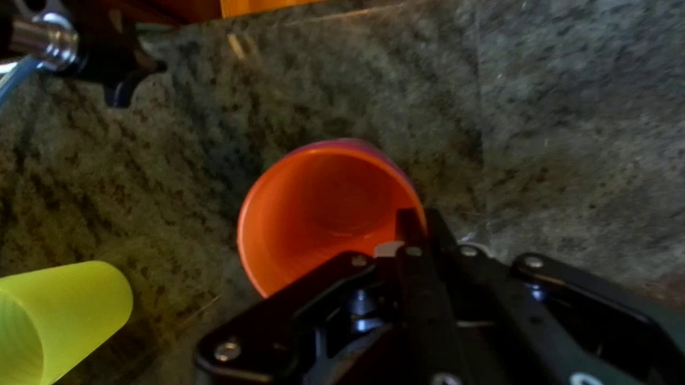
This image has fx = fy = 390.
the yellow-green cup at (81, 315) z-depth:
246 mm
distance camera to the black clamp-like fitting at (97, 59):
160 mm
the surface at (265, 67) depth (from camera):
263 mm
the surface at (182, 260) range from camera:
292 mm
